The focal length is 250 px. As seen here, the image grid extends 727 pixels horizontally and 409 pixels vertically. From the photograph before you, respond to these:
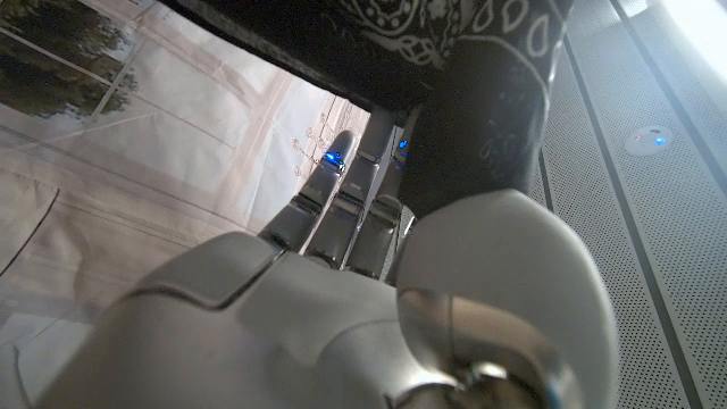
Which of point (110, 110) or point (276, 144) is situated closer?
point (110, 110)

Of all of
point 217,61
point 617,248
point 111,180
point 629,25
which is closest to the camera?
point 111,180

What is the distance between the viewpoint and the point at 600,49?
1.16 metres

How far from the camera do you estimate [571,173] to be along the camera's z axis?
1.00 m

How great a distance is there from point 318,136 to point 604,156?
1065 mm

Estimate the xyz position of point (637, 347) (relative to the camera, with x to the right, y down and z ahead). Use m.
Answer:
(0.727, 0.333, 0.681)

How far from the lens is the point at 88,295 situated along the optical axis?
30.9 centimetres

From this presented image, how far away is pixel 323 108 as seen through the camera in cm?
60.0

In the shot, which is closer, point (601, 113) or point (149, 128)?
point (149, 128)

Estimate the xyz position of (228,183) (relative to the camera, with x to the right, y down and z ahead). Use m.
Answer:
(-0.221, -0.044, 0.400)

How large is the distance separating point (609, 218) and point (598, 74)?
2.179 ft

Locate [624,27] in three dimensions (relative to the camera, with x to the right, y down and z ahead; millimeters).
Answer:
(1135, -761, 1119)

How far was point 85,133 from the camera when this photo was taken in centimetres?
32.3

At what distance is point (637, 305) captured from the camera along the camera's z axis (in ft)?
2.35

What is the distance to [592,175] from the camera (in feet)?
3.11

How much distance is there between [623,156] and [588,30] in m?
0.76

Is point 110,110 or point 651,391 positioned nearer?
point 110,110

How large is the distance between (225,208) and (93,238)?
14.9cm

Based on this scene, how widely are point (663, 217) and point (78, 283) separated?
1319 millimetres

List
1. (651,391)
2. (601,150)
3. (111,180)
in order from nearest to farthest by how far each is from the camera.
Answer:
(111,180)
(651,391)
(601,150)

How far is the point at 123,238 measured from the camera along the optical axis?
1.077ft

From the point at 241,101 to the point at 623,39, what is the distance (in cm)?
157.4

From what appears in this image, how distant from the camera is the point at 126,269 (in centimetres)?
32.6
